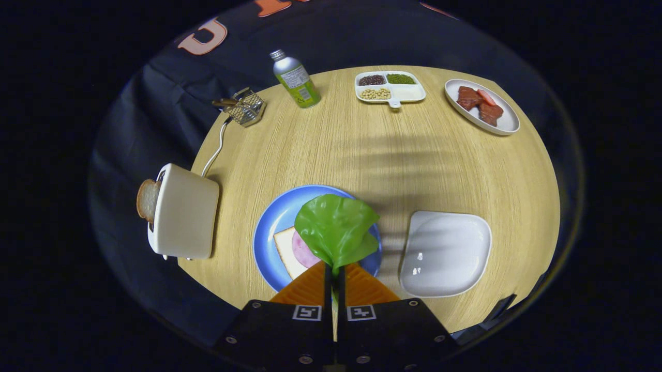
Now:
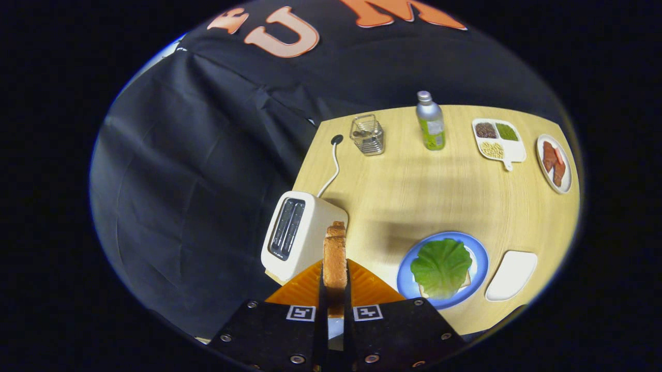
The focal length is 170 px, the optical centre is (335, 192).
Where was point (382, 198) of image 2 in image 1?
[249, 163]
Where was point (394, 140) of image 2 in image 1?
[273, 108]
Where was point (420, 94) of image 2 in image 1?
[273, 51]
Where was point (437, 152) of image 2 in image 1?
[310, 107]
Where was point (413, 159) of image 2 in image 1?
[284, 119]
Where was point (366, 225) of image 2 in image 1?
[233, 194]
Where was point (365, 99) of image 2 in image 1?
[263, 79]
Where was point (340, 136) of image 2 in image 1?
[231, 116]
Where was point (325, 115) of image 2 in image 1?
hidden
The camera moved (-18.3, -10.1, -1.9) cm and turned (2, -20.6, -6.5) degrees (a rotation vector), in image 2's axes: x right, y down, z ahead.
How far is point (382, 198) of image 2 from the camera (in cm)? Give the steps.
Same point in image 1: (249, 163)
Lens distortion: too large to triangulate
Depth ≈ 44.3 cm
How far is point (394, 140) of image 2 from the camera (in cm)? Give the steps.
Same point in image 1: (273, 108)
Lens distortion: too large to triangulate
Depth ≈ 49.3 cm
